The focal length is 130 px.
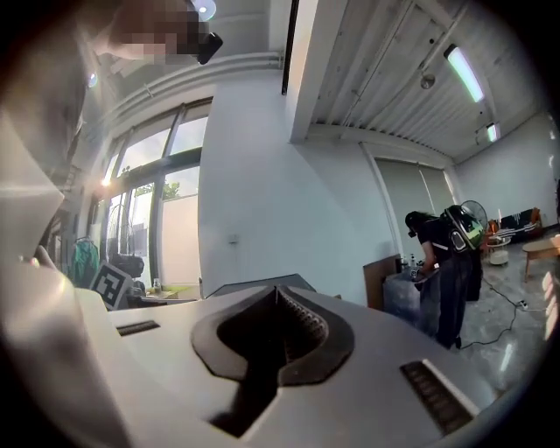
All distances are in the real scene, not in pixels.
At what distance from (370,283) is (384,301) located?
0.308 metres

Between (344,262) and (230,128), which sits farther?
(230,128)

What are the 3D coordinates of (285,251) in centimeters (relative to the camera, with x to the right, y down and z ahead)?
(3.4, 29.1, 131.1)

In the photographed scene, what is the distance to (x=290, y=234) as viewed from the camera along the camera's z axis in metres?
1.352

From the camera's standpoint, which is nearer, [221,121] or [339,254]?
[339,254]

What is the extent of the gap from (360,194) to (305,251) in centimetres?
102.6

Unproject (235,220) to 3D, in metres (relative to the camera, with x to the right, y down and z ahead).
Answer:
(-0.485, -0.019, 1.333)

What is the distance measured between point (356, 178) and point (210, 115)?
2456 millimetres

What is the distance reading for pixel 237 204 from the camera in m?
1.371

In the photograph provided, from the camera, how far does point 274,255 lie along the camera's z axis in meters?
1.295

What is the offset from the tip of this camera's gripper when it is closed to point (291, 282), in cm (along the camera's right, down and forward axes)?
(6.9, 34.0, 72.2)

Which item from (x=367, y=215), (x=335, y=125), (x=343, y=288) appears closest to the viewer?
(x=343, y=288)

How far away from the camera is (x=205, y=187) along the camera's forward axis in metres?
1.378

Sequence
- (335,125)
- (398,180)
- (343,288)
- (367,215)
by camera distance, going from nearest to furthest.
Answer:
(343,288) < (367,215) < (335,125) < (398,180)

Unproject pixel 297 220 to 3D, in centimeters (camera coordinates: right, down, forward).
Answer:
(15.5, -1.9, 138.9)

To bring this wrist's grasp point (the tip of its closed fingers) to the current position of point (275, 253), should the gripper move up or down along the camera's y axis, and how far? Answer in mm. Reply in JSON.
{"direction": "down", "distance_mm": 253}

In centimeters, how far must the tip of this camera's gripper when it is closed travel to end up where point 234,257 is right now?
127.7

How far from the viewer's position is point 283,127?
5.477ft

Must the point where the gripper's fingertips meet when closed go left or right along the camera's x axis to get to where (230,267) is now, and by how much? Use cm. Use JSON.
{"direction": "left", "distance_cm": 50.9}

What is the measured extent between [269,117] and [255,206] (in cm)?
145.7

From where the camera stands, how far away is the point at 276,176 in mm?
1482

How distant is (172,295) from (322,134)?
2.772 m

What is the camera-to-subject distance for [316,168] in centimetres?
155.7

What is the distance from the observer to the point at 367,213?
4.904 ft

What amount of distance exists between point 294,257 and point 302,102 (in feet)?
5.191

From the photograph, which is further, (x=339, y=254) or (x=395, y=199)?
(x=395, y=199)

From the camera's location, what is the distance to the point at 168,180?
1.745 metres
